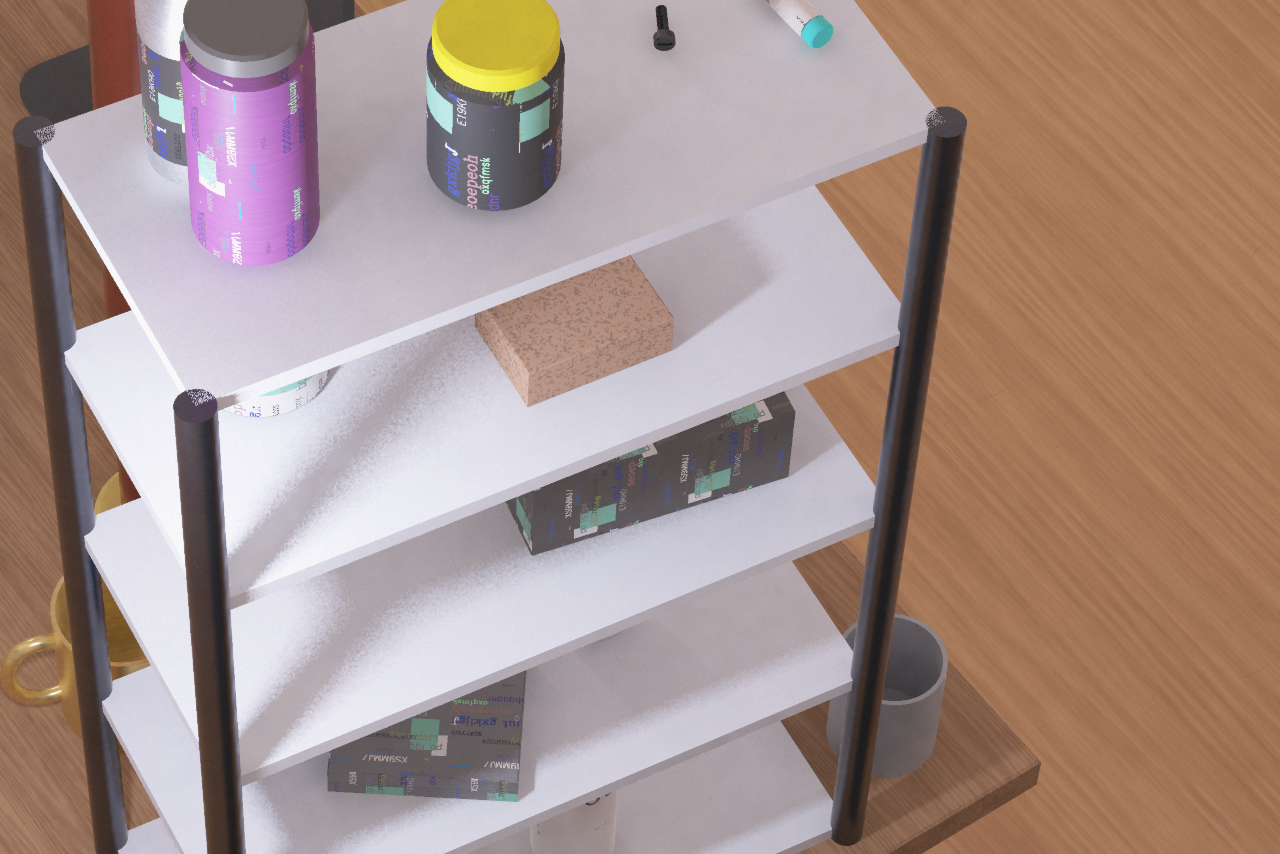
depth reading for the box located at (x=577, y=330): 2.25 m
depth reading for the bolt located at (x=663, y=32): 2.19 m
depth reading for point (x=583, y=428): 2.25 m
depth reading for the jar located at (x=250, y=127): 2.01 m
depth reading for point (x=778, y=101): 2.18 m
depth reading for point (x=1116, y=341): 4.02 m
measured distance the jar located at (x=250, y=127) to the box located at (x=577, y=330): 0.30 m
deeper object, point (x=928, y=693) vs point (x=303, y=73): Point (x=928, y=693)
